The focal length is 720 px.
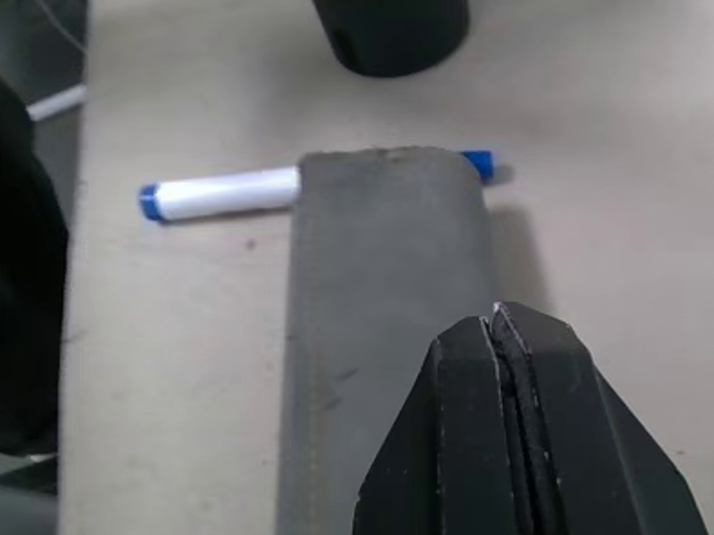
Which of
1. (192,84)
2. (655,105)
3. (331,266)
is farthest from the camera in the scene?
(192,84)

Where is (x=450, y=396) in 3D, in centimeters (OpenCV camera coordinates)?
(0.9, 1.3, 6.9)

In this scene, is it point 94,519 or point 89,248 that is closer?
point 94,519

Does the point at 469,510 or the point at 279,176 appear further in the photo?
the point at 279,176

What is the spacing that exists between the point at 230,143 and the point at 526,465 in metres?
0.251

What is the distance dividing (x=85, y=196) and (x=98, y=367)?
3.53 inches

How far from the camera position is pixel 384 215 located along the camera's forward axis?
20.3 cm

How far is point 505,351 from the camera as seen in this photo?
0.078 meters

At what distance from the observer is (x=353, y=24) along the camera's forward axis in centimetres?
27.9

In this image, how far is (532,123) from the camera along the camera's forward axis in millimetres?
256

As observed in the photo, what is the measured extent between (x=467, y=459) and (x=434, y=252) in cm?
13.0

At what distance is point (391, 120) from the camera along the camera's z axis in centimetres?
27.9

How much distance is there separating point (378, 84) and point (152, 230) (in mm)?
107

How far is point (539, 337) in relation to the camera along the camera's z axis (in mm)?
78

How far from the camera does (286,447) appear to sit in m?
0.167

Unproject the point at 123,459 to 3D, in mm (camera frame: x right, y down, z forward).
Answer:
(-68, 57, 215)

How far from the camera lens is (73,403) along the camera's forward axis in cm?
23.5

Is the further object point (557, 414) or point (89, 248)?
point (89, 248)

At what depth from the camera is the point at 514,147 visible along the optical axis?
0.823 ft

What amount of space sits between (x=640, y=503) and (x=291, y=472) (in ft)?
0.364

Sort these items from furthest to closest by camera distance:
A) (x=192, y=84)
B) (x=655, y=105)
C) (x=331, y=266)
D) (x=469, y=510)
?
(x=192, y=84) → (x=655, y=105) → (x=331, y=266) → (x=469, y=510)

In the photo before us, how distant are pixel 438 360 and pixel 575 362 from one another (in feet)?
0.048

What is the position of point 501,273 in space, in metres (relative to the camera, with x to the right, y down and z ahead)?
(0.045, 0.002, 0.218)
